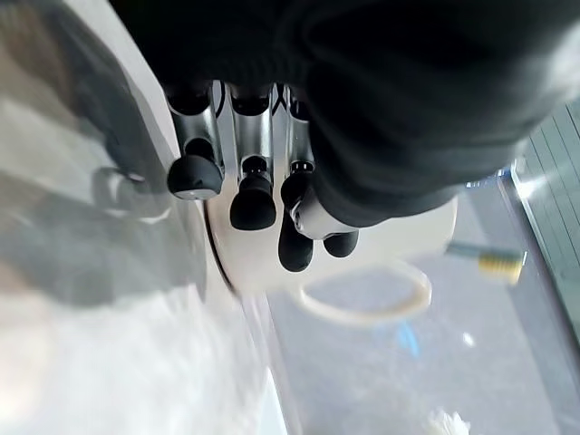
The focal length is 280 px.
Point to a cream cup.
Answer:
[381, 246]

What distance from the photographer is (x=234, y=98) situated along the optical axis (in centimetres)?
12.8

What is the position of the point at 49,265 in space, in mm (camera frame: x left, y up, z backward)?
(59, -8, -68)

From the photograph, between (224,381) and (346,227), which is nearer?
(346,227)

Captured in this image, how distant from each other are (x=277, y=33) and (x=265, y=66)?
11 millimetres

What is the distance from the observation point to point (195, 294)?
0.144m

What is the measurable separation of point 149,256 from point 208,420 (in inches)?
2.98

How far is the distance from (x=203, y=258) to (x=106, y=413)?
108 millimetres

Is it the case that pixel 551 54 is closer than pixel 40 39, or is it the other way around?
pixel 551 54

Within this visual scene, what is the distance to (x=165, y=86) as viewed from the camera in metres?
0.086

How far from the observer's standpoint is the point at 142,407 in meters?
0.087

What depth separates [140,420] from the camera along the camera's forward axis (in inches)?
3.28

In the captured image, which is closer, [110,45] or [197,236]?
[110,45]

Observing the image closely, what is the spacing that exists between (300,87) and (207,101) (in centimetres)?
6.2

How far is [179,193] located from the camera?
11.2cm

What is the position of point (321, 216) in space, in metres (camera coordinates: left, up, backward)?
(-0.009, 0.006, -0.094)

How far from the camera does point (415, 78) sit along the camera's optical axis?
0.153ft

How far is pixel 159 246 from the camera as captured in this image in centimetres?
13.1

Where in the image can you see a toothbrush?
[489, 265]
